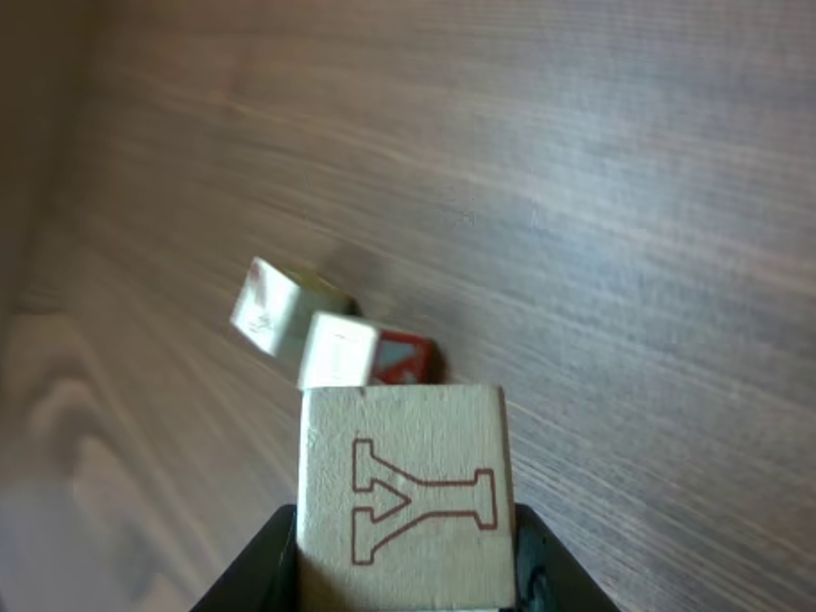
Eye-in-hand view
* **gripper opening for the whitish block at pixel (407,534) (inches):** 1.2
